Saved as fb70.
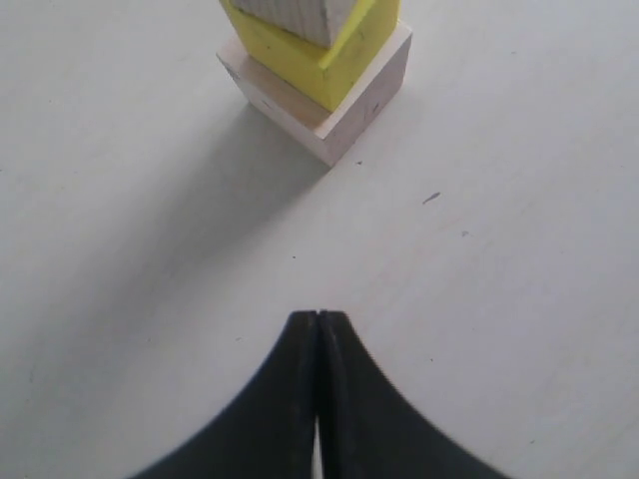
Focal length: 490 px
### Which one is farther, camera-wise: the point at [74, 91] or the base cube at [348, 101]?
point at [74, 91]

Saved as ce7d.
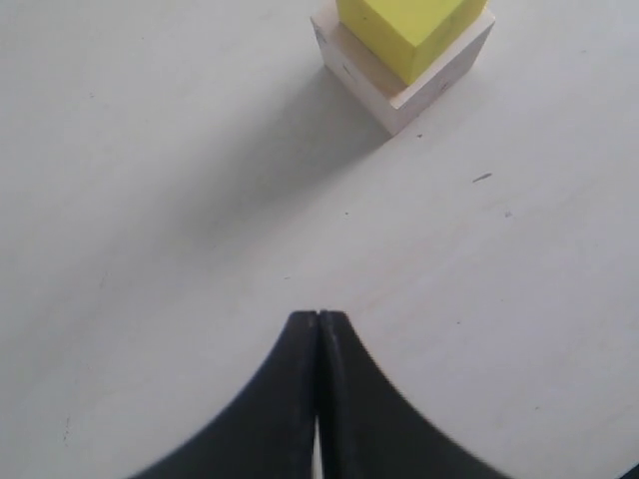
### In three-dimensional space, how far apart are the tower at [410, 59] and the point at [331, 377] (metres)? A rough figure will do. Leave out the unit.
0.21

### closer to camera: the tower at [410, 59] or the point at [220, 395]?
tower at [410, 59]

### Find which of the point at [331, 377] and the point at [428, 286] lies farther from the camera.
point at [428, 286]

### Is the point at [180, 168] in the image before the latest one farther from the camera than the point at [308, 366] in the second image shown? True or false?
true

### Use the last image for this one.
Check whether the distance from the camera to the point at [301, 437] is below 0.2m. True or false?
true

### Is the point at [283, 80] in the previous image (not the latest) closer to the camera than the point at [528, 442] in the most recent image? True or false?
true

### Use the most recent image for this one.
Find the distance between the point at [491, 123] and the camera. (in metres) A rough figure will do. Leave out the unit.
0.36

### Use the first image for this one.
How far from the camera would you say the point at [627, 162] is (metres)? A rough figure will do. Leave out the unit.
0.33

